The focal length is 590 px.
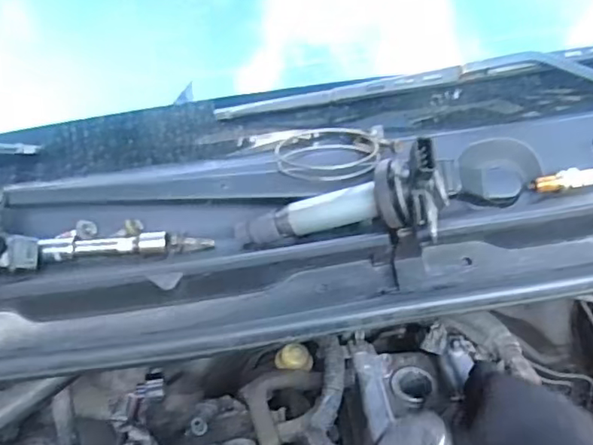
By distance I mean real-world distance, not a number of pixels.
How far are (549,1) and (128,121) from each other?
7.947 ft

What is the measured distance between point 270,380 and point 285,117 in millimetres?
261

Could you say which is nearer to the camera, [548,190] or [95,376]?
[548,190]

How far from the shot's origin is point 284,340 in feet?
1.219

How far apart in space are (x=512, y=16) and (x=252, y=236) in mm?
2480

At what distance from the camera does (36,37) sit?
2598 millimetres

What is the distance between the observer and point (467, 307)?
0.367 meters

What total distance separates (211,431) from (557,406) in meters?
0.340

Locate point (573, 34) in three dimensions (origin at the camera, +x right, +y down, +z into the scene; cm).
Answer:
(104.7, -71.3, 219.6)

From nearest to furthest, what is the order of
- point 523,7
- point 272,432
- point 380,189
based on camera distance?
1. point 380,189
2. point 272,432
3. point 523,7

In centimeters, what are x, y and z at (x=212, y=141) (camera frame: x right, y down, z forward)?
(-6.3, -6.2, 45.6)

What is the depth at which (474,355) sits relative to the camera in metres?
0.623

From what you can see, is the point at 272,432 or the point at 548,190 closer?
the point at 548,190

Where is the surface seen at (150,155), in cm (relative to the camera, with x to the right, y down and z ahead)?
(-11.0, -5.1, 45.6)

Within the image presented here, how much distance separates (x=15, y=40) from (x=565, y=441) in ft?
8.821

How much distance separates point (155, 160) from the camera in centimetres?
45.5

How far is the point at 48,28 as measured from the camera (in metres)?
2.634

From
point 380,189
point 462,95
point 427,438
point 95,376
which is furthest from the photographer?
point 95,376

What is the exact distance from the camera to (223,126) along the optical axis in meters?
0.457

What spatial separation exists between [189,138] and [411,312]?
0.215 metres

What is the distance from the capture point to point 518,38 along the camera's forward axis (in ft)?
7.846

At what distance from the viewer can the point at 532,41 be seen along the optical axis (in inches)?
92.50

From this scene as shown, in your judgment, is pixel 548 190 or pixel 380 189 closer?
pixel 380 189
